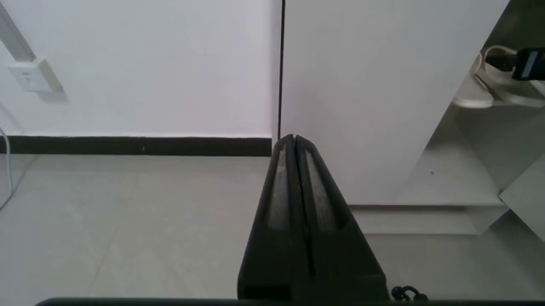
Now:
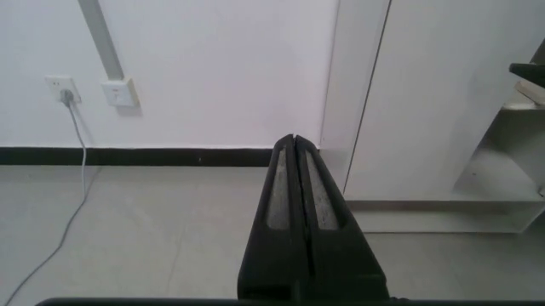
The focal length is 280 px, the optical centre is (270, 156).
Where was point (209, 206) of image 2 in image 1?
[144, 201]
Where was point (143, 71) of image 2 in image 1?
[56, 52]
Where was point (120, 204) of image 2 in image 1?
[49, 199]
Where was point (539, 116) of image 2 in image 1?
[507, 108]
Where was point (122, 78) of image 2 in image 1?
[32, 59]
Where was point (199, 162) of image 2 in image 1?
[140, 152]
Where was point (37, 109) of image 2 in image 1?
out of view
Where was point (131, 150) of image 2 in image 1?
[63, 138]
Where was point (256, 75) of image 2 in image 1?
[187, 56]
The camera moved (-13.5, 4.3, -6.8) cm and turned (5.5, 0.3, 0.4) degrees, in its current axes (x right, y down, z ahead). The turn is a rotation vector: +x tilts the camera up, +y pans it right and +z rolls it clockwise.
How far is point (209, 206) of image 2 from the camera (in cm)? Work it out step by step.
In image 1: (144, 201)
Lens distortion: small
Corrected for the turn = (144, 201) rotated by (-5.5, -0.3, -0.4) degrees = (140, 230)
Parallax in x = 140 - 209 = -69 px
Pixels from centre = 140 - 270 = -130 px
Depth = (focal length · move right - pixels from centre · move ahead) / parallax = (280 · (-13.5) - (-130) · (-6.8)) / (-69) = (-3780 - 884) / (-69) = -4664 / (-69) = 67.6 cm
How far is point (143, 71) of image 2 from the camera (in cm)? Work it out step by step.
In image 1: (56, 52)
Lens distortion: small
Corrected for the turn = (56, 52) rotated by (-5.5, -0.3, -0.4) degrees = (60, 83)
Parallax in x = 60 - 143 = -83 px
Pixels from centre = 60 - 270 = -210 px
Depth = (focal length · move right - pixels from centre · move ahead) / parallax = (280 · (-13.5) - (-210) · (-6.8)) / (-83) = (-3780 - 1428) / (-83) = -5208 / (-83) = 62.7 cm
